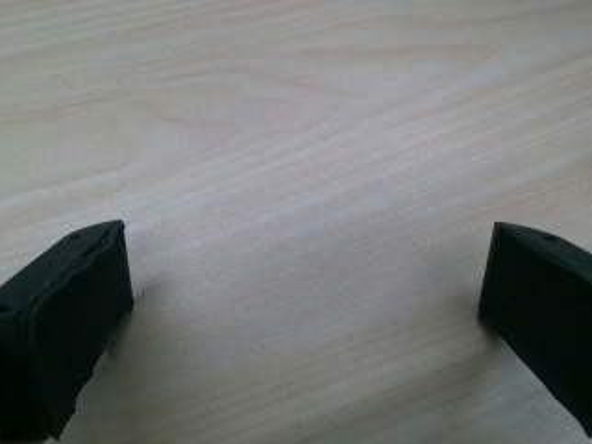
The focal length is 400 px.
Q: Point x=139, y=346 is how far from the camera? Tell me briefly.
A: It's about 9.4cm away.
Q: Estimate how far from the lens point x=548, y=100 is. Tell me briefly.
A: 13.6cm, roughly.
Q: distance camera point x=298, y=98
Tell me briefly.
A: 13.1cm, roughly.
